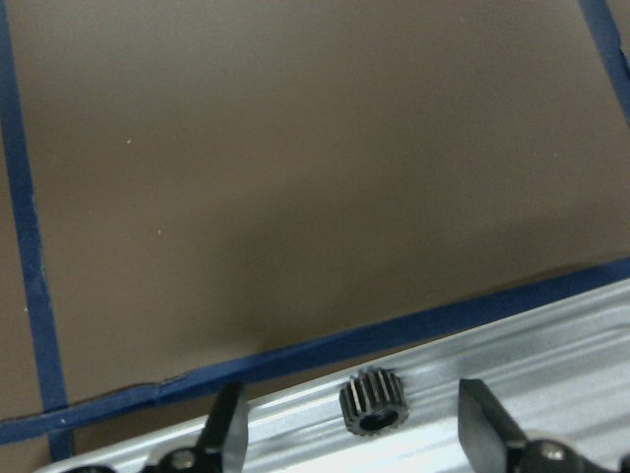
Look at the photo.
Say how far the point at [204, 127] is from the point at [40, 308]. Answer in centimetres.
9.9 centimetres
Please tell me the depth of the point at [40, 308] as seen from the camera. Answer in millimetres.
185 millimetres
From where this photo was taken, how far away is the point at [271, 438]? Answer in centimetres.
16.6 centimetres
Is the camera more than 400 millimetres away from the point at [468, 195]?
nope
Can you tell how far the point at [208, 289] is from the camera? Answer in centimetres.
18.0 centimetres
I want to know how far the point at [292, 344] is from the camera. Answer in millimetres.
174 millimetres
